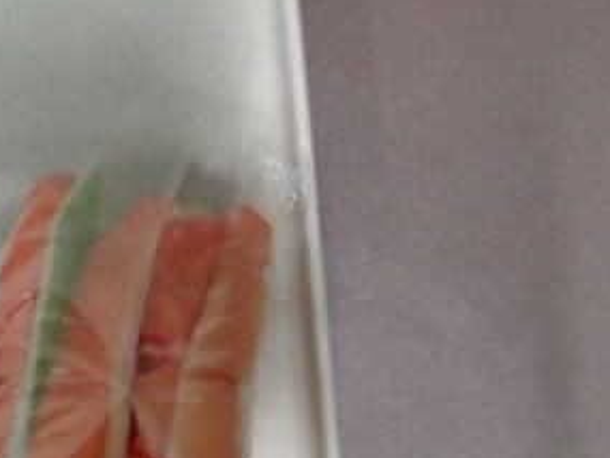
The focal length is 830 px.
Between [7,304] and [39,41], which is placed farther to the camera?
[39,41]

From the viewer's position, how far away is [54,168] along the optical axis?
0.661ft

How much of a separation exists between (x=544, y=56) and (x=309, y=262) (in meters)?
0.08

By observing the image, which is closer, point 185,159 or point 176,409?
point 176,409

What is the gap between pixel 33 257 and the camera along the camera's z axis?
0.501 ft

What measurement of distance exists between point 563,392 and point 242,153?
0.332 ft

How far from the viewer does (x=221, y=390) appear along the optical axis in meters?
0.14

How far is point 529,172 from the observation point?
217 millimetres

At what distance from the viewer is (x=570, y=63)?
0.22 meters

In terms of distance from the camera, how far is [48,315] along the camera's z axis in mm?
141

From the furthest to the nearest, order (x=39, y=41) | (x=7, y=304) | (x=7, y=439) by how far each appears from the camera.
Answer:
1. (x=39, y=41)
2. (x=7, y=304)
3. (x=7, y=439)

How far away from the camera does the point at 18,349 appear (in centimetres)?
13.6

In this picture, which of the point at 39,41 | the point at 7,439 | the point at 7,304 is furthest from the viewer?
the point at 39,41

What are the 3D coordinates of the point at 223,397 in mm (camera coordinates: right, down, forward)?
(-14, 29, 141)

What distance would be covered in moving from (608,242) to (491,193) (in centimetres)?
3.2

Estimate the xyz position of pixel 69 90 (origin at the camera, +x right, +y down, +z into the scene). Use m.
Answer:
(-0.060, -0.035, 0.202)

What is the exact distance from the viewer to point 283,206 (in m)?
0.21

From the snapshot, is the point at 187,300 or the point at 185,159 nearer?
the point at 187,300

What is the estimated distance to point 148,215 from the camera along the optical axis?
0.558 feet

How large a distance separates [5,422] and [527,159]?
14.6cm

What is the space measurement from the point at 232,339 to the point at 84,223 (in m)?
0.04

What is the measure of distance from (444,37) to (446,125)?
22 mm

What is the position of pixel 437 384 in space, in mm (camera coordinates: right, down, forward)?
(33, 39, 217)
